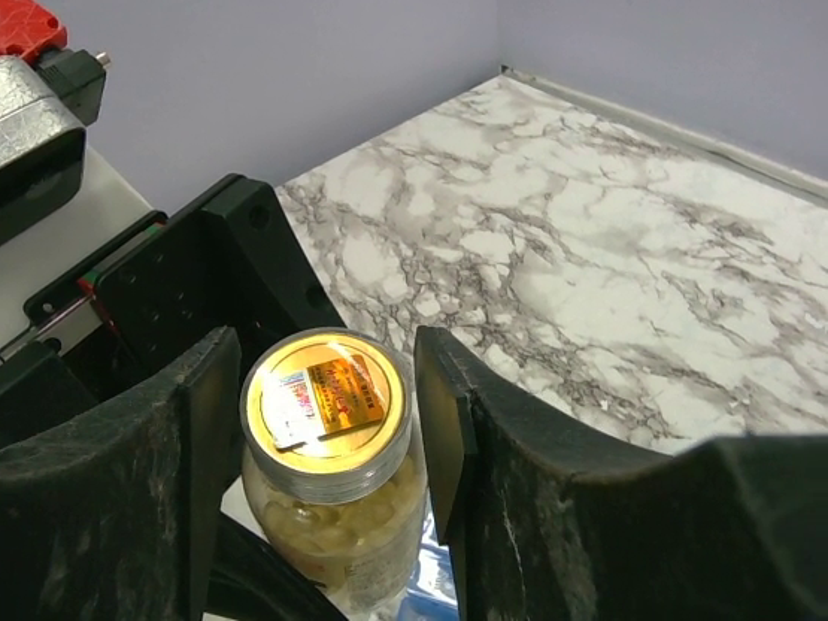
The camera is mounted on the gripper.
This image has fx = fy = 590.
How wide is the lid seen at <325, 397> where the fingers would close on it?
3.8 cm.

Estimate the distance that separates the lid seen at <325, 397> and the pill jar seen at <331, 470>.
1.7 cm.

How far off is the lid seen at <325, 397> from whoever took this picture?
13.3 cm.

